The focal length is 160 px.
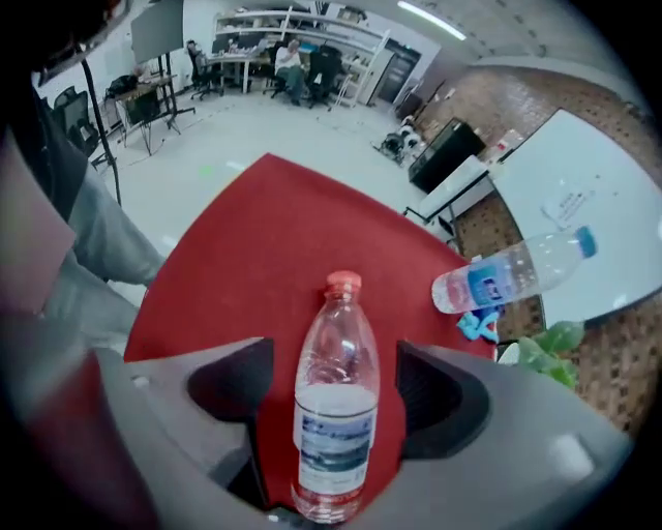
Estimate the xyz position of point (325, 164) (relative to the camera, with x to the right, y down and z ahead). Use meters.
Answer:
(-0.071, -1.076, 1.512)

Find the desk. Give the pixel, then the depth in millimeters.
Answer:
[259,239], 172 millimeters

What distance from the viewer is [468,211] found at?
131.5cm

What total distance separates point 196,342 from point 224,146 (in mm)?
1929

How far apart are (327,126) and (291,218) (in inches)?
102.12

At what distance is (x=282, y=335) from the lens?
143 mm

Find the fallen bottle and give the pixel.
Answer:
(334, 405)

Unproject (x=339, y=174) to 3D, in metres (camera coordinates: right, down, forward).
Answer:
(0.083, -0.946, 1.515)

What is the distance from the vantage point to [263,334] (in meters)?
0.137

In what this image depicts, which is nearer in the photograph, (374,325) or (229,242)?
(229,242)

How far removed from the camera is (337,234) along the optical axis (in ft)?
0.691

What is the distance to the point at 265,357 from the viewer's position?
7.3 centimetres

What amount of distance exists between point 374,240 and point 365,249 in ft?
0.084

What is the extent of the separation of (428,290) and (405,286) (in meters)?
0.052

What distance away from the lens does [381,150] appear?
6.790 feet

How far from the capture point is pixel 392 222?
0.253 meters

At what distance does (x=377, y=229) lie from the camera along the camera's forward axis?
0.237 metres

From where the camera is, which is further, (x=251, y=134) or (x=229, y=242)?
(x=251, y=134)

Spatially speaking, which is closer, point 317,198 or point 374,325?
point 374,325
